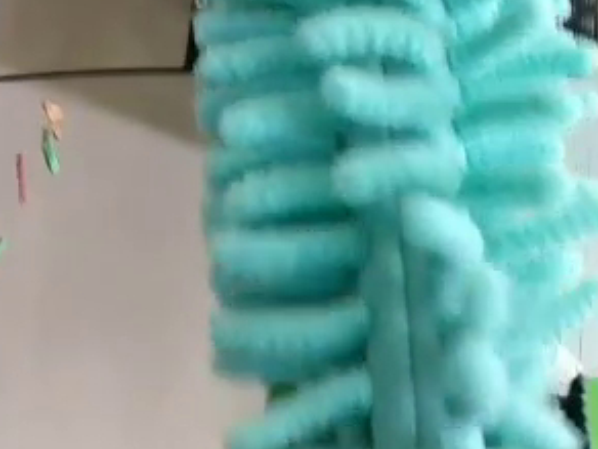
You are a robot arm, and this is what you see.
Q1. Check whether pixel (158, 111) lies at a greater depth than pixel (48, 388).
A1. Yes.

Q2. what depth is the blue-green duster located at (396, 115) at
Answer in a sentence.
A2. The depth of the blue-green duster located at (396, 115) is 11.1 centimetres.

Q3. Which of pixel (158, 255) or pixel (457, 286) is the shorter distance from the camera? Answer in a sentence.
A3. Looking at pixel (158, 255) and pixel (457, 286), the camera sits closer to pixel (457, 286).

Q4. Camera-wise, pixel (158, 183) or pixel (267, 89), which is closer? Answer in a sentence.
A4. Between pixel (158, 183) and pixel (267, 89), the one more in the foreground is pixel (267, 89).

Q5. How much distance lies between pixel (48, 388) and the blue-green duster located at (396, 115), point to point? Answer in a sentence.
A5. The straight-line distance between pixel (48, 388) and the blue-green duster located at (396, 115) is 49.0 centimetres.

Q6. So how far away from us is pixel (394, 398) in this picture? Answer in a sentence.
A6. In camera coordinates, pixel (394, 398) has a depth of 10.5 centimetres.

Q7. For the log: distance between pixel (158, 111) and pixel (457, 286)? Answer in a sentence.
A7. Pixel (158, 111) and pixel (457, 286) are 64.2 centimetres apart.

